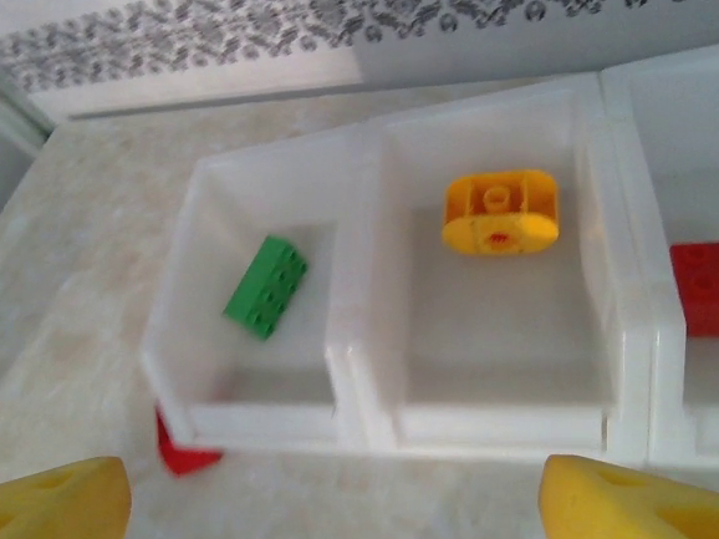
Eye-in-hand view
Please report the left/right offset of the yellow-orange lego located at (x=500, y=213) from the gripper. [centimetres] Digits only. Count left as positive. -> -9.3
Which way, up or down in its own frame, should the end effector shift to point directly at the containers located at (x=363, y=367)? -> down
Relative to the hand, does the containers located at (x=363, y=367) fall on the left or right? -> right
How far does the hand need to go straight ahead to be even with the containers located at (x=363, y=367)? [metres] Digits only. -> 0.119
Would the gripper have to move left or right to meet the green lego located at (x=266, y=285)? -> left
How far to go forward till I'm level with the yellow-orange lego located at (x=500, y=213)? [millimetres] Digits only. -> 192
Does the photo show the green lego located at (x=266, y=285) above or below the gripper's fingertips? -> above
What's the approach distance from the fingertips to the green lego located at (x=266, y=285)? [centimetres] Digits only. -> 22.0
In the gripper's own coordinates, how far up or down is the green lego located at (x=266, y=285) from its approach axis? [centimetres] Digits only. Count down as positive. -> 5.9
